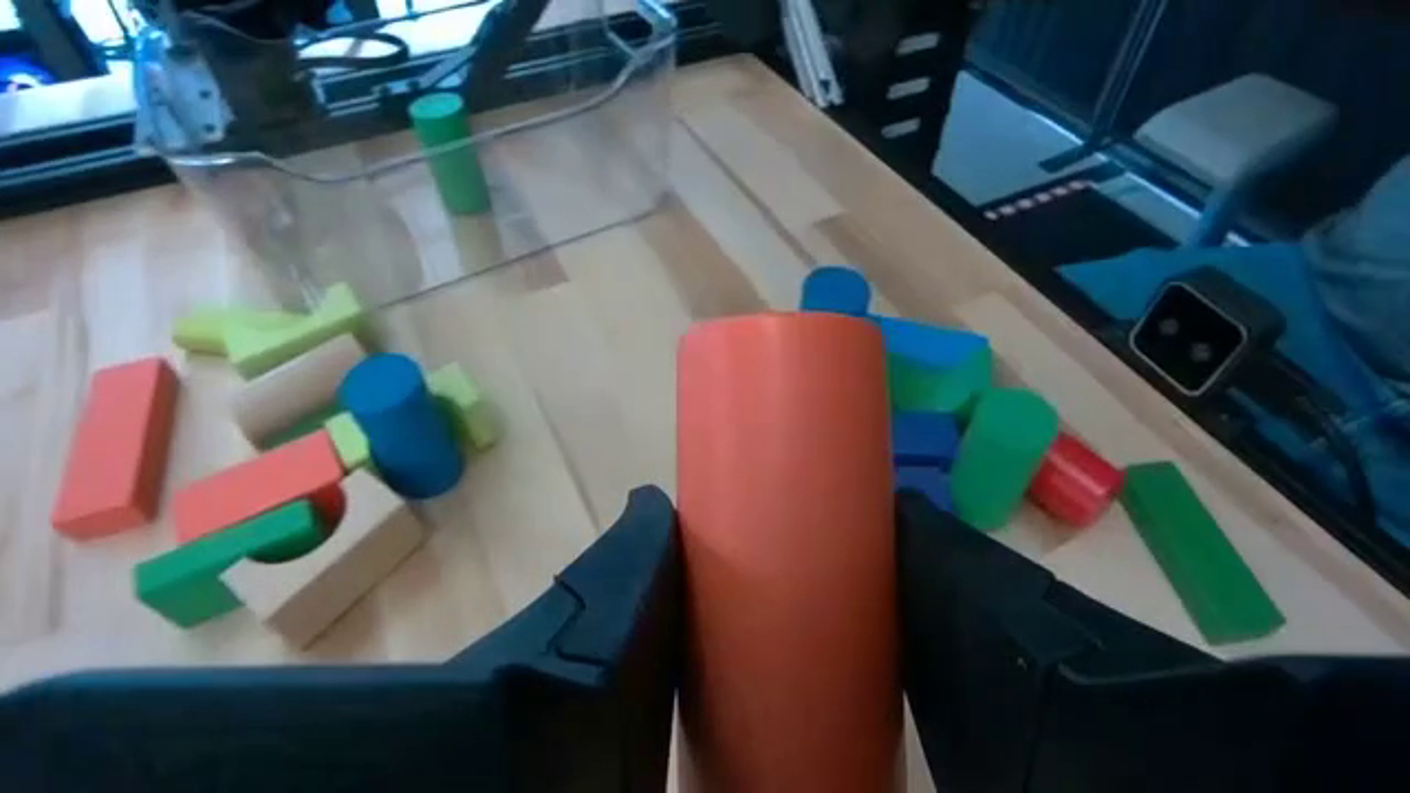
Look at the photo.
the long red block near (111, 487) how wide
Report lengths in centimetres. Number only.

3.9

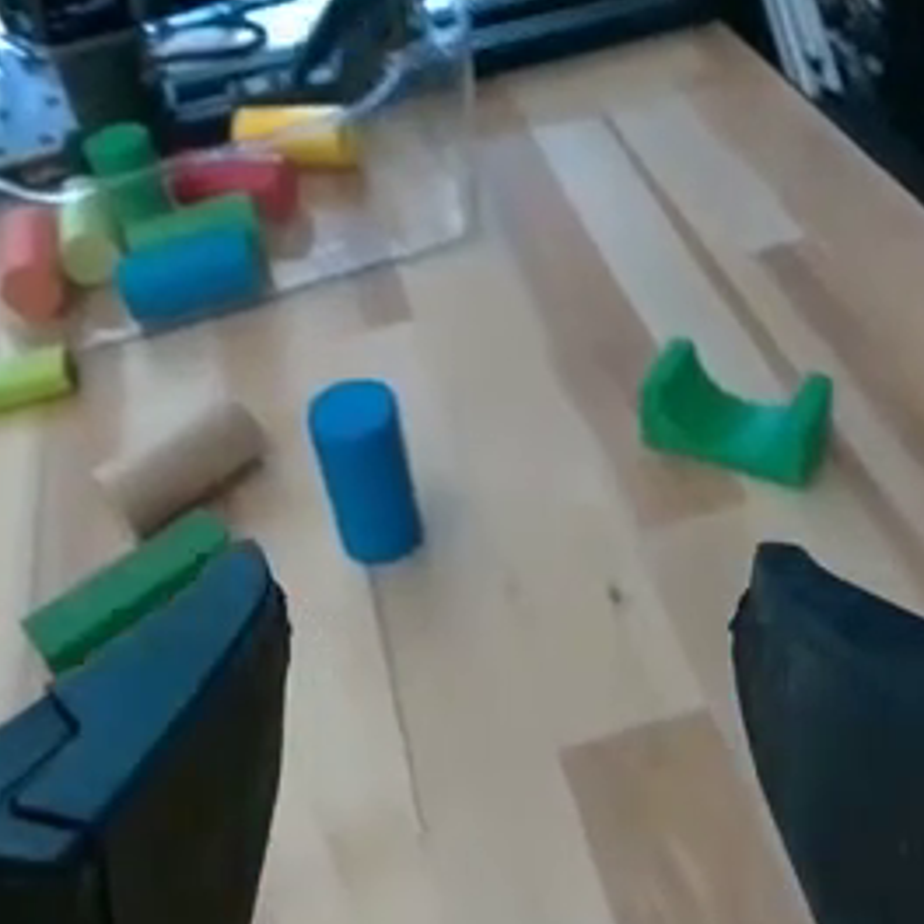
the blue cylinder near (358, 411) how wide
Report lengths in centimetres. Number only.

2.9

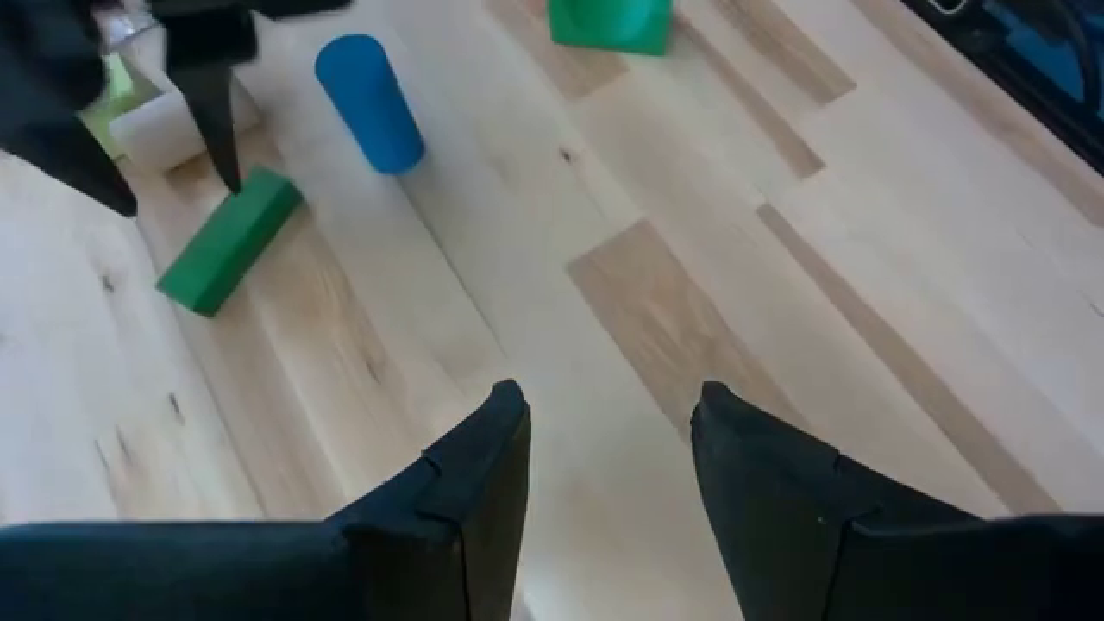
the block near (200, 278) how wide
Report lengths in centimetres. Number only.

2.8

